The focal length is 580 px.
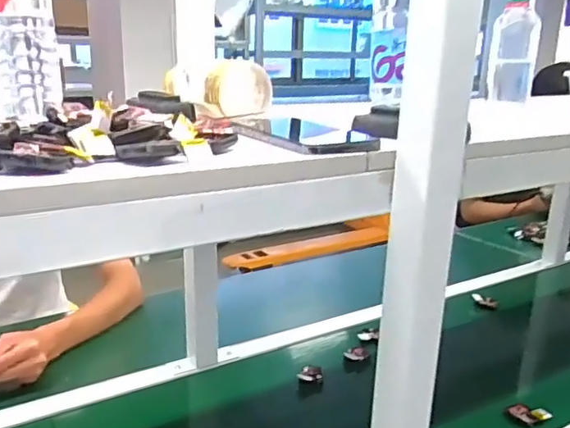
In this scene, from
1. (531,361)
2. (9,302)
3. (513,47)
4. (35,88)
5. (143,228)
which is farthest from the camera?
(531,361)

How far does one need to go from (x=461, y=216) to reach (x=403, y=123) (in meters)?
1.50

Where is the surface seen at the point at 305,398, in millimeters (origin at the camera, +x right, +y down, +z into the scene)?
(32, 291, 895)

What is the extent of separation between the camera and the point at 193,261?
2.853 feet

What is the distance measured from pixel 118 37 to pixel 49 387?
207.6cm

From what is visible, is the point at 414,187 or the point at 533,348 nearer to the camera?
the point at 414,187

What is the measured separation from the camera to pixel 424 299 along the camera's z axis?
501 mm

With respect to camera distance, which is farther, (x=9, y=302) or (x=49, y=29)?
(x=9, y=302)

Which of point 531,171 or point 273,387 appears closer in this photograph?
point 273,387

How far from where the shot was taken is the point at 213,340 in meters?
0.90

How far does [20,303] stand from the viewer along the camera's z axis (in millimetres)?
1127

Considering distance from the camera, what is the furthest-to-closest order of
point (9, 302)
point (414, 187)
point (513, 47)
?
point (9, 302), point (513, 47), point (414, 187)

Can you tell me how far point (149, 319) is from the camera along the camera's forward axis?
3.461ft

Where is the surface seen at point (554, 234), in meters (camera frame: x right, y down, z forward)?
(0.628, 0.049, 1.368)

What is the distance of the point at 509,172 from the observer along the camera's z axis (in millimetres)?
1193

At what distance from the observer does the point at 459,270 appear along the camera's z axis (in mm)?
1721

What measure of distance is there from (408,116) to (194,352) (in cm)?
57.2

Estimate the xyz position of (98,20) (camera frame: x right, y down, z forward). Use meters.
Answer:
(-0.863, -0.891, 2.693)

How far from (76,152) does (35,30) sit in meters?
0.26

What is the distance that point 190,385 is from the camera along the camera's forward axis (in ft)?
3.08

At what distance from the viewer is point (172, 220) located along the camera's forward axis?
1.320 feet

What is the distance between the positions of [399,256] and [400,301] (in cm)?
4.1

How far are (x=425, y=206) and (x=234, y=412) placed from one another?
0.60 m
